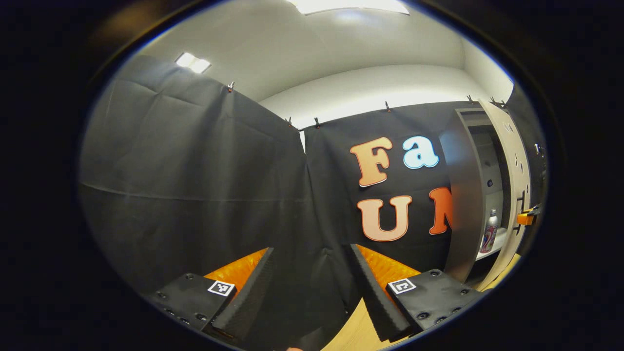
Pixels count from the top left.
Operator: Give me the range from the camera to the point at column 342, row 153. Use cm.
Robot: 105.6 centimeters
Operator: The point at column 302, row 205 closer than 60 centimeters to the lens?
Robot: No
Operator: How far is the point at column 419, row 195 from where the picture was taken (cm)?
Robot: 76.3 centimeters
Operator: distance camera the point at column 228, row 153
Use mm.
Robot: 524 millimeters
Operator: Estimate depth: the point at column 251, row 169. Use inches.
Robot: 24.8 inches
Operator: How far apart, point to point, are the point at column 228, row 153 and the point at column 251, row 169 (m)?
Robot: 0.138 meters
